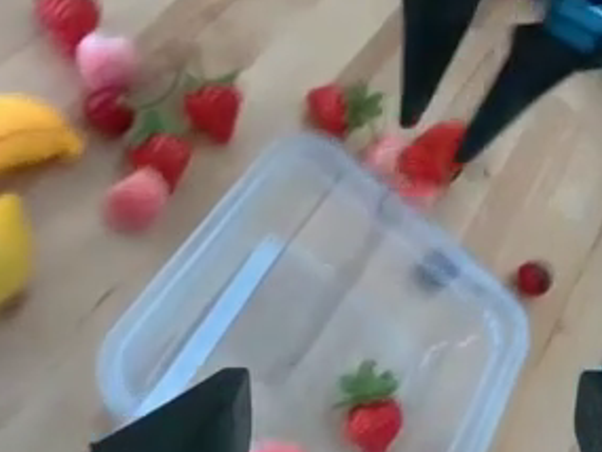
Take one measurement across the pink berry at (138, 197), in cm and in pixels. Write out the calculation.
True size ≈ 3.8 cm
Opposite edges: (110, 226), (161, 175)
Size in pixels = √((161 − 110)² + (226 − 175)²) = 72 px
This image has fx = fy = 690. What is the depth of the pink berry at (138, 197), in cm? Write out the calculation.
Depth = focal length × true size / size in pixels = 690 × 3.8 / 72 = 36.4 cm
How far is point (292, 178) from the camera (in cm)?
41.1
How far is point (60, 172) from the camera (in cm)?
34.7
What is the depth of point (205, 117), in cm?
37.8
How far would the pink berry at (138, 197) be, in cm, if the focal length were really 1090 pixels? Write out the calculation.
Depth = focal length × true size / size in pixels = 1090 × 3.8 / 72 = 57.5 cm
